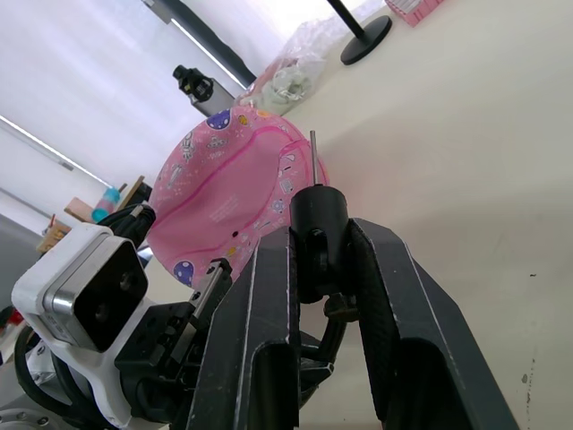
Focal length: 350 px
For this image, determine the depth of the spot at column 223, row 196.
31.0 cm
closer one? the spot at column 57, row 324 / the spot at column 519, row 287
the spot at column 57, row 324
What's the camera depth reading for the spot at column 203, row 215?
31.9 cm
Which is nearer to the camera, would you say: the spot at column 543, row 364 or the spot at column 251, row 195?
the spot at column 543, row 364
The spot at column 223, row 196 is how far from the spot at column 251, row 195?
2.6 cm
What's the camera depth reading for the spot at column 349, row 33?
66.6 cm
Estimate the real-world distance between the spot at column 543, row 364 and the spot at column 519, row 287.
4.1 cm
What's the as-the-crow-flies distance from the spot at column 57, row 324 to the spot at column 349, row 33?
68.1 cm
